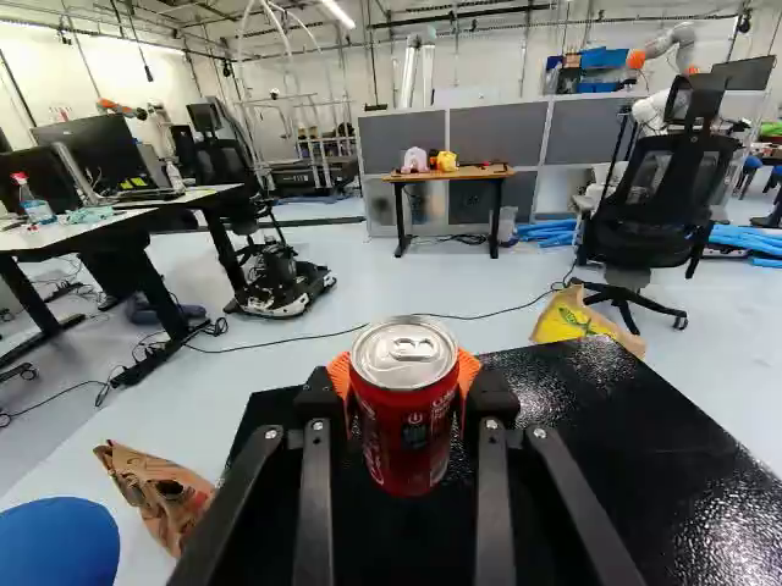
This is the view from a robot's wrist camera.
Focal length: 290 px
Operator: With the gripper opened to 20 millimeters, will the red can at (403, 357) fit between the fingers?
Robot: No.
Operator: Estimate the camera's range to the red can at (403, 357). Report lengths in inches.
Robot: About 5.9 inches.
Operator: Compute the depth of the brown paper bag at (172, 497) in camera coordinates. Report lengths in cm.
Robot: About 72.0 centimeters.
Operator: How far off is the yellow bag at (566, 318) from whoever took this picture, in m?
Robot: About 1.426 meters.
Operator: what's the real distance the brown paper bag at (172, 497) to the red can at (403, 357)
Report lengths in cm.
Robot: About 93.4 centimeters.
